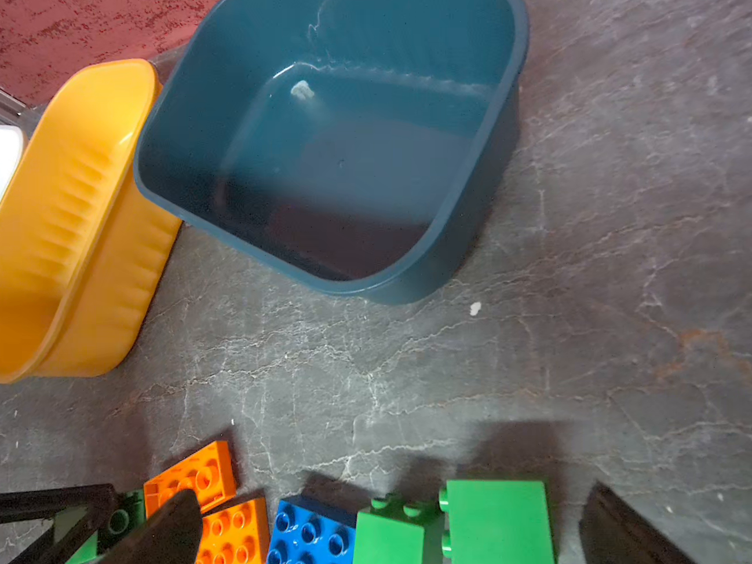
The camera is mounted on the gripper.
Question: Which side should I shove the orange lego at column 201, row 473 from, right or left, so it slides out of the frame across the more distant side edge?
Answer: left

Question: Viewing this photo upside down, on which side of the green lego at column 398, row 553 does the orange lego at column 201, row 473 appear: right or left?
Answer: right

